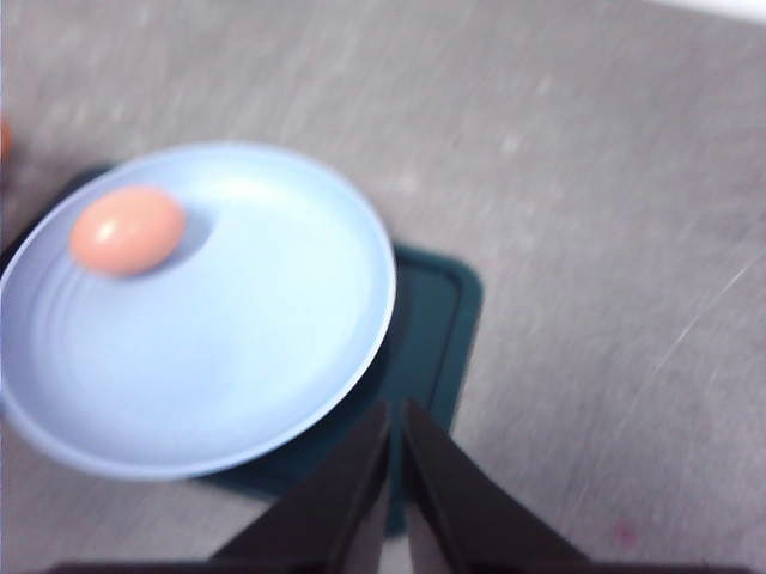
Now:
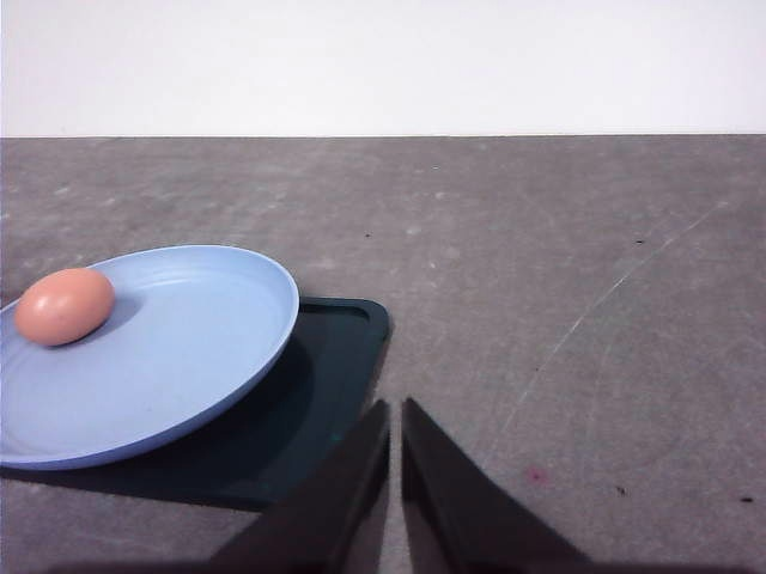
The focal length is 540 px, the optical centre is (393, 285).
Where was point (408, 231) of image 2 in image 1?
[504, 145]
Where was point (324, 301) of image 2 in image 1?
[410, 254]
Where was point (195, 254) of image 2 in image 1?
[265, 163]
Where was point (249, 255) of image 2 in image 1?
[332, 184]
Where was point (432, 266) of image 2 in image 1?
[530, 210]
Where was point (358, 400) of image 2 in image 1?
[449, 405]
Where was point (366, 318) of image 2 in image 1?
[458, 288]
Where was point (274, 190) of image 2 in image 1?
[342, 38]
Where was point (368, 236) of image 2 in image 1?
[456, 144]
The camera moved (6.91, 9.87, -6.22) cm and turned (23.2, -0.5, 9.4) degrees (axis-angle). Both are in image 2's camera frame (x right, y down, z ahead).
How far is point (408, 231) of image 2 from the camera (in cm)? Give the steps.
In image 1: (504, 145)
Lens distortion: small
Corrected for the turn = (504, 145) rotated by (-23.2, 0.5, -9.4) degrees = (500, 350)
Parallax in y = 350 − 231 = 119 px
Pixels from centre = 350 − 285 = 65 px
Depth = (focal length × move down − pixels from centre × move ahead) ÷ parallax = (540 × 9.87 − 65 × (-6.22)) ÷ 119 = (5329.8 − (-404.3)) ÷ 119 = 5734.1 ÷ 119 = 48.2 cm
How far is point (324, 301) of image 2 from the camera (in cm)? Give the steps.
In image 1: (410, 254)
Lens distortion: small
Corrected for the turn = (410, 254) rotated by (-23.2, 0.5, -9.4) degrees = (429, 477)
Parallax in y = 477 − 301 = 176 px
Pixels from centre = 477 − 285 = 192 px
Depth = (focal length × move down − pixels from centre × move ahead) ÷ parallax = (540 × 9.87 − 192 × (-6.22)) ÷ 176 = (5329.8 − (-1194.24)) ÷ 176 = 6524.04 ÷ 176 = 37.1 cm
